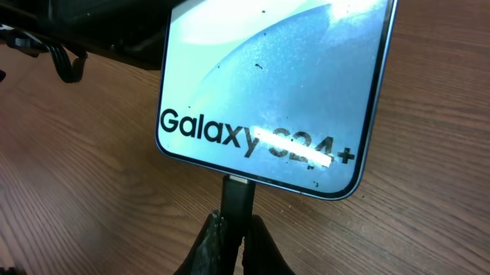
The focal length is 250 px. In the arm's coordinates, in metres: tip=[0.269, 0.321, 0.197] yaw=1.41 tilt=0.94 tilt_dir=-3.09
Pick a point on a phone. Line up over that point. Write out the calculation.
Phone: pixel (272, 67)
Spot straight below the gripper: (293, 252)
Offset right in the image ≈ 0.020 m, after correcting for the viewing angle (in raw pixels, the point is left of the landing spot)
Offset up in the image ≈ 0.040 m
Image right, in the arm's axes = (cos(yaw), sin(yaw)) = (cos(1.41), sin(1.41)) = (0.160, 0.987)
Image up, in the arm's axes = (-sin(yaw), cos(yaw)) = (-0.987, 0.160)
Move = offset right * image right + offset up * image up = 0.020 * (0.160, 0.987) + 0.040 * (-0.987, 0.160) = (-0.036, 0.026) m
Goal = tip + move = (0.269, 0.321) + (-0.036, 0.026) = (0.233, 0.347) m
Distance to move = sqrt((-0.036)^2 + 0.026^2) = 0.044 m
Already lined up (within 0.02 m)? 0.044 >= 0.02, so no
